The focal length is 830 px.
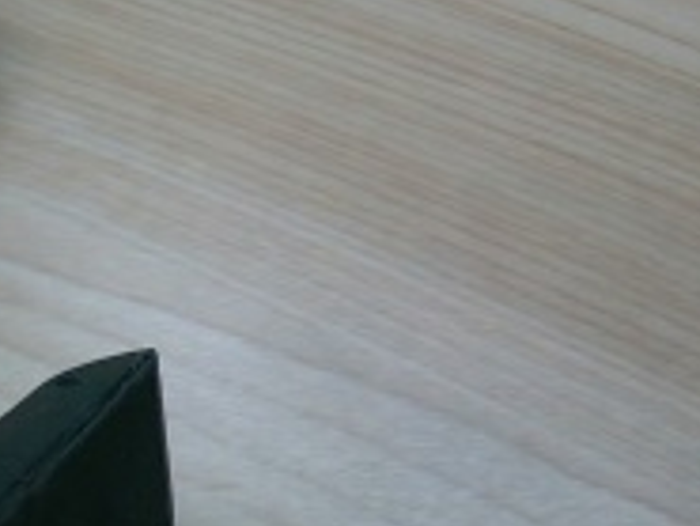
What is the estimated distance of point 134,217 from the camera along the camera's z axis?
0.506 ft

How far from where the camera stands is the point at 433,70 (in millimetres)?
160

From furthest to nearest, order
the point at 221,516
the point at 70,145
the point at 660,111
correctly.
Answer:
the point at 70,145 > the point at 660,111 > the point at 221,516

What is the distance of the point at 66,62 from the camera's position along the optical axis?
7.02 inches

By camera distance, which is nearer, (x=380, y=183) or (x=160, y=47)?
(x=380, y=183)

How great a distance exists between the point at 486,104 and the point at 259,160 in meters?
0.04

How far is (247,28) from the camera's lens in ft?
0.57

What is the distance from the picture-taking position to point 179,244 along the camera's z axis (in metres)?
0.15

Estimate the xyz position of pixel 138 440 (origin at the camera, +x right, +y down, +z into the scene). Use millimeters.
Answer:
(-21, 18, 86)

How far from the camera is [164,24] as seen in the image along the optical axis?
7.05 inches

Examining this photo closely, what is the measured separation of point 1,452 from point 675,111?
12.2 centimetres

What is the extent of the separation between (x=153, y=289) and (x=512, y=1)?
0.09 metres

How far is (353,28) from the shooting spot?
0.17 metres

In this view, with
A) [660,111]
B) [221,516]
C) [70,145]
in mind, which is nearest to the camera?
[221,516]

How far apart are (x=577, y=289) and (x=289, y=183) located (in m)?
0.06

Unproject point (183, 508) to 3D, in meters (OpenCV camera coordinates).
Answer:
(-0.025, 0.037, 0.124)

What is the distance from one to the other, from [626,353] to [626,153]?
39 mm

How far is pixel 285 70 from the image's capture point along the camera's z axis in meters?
0.17

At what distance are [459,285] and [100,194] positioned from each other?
70mm

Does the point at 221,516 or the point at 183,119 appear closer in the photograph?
the point at 221,516

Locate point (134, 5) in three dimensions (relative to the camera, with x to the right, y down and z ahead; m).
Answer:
(-0.045, -0.054, 0.184)

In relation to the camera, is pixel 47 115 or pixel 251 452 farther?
pixel 47 115

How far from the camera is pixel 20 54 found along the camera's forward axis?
182 mm
